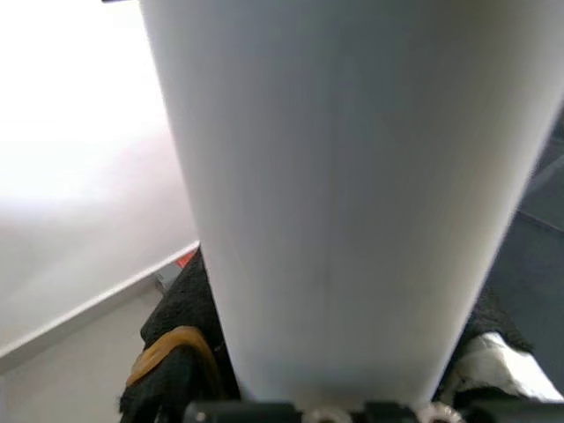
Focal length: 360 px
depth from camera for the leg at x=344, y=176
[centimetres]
Estimated at 4.7 centimetres.
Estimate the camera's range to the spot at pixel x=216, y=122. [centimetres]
The spot at pixel x=216, y=122 sits about 4.8 centimetres away.
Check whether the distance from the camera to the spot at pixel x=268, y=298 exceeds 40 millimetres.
yes
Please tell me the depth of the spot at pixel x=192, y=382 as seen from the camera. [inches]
Its depth is about 2.7 inches.
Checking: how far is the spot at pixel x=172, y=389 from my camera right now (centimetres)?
It's roughly 6.6 centimetres from the lens.
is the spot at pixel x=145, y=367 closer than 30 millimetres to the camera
no
